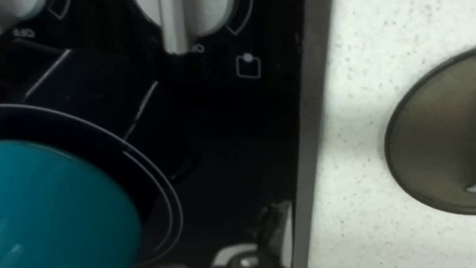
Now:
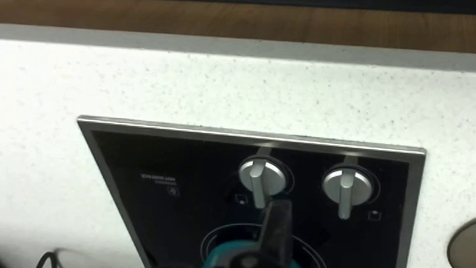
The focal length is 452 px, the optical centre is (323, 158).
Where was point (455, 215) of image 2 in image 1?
[401, 61]
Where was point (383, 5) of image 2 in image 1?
out of view
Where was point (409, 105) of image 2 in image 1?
out of view
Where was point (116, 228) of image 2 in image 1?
out of view
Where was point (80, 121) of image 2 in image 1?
out of view
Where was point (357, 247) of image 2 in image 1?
[226, 149]
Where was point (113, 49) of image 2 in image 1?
out of view
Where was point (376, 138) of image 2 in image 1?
out of view
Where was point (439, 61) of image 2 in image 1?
out of view
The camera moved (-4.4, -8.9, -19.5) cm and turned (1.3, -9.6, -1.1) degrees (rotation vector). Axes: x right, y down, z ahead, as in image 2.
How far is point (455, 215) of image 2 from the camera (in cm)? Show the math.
Match in image 1: (401, 61)
Lens distortion: small
With the camera's turn undone = (401, 61) rotated by (-1.3, 9.6, 1.1) degrees = (483, 70)
Parallax in y = 70 − 215 = -145 px
Pixels from centre = 70 − 158 = -88 px
Depth = (focal length × move down − pixels from centre × move ahead) ÷ parallax = (452 × (-8.9) − (-88) × (-19.5)) ÷ (-145) = (-4022.8 − 1716) ÷ (-145) = -5738.8 ÷ (-145) = 39.6 cm
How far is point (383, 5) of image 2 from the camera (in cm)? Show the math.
Match in image 1: out of view, so can't triangulate
Estimated depth ≈ 41.0 cm
